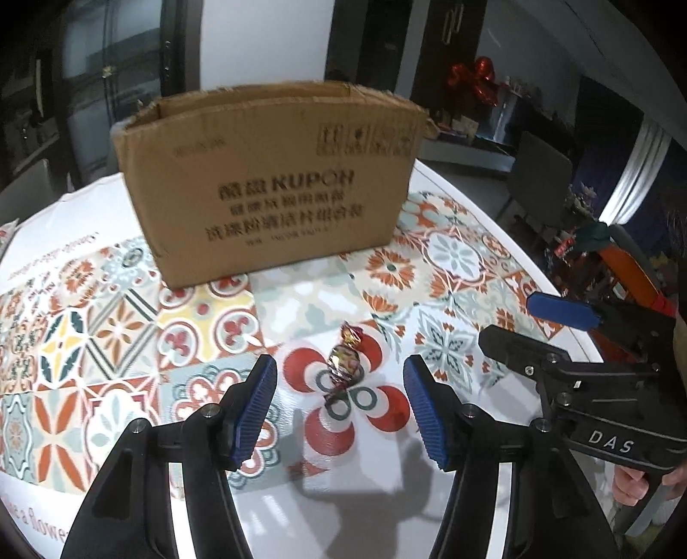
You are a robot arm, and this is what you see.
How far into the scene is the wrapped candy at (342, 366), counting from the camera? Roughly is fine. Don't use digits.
Seventeen centimetres
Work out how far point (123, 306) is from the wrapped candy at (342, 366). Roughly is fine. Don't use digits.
Twenty-one centimetres
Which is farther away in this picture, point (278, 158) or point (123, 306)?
Point (123, 306)
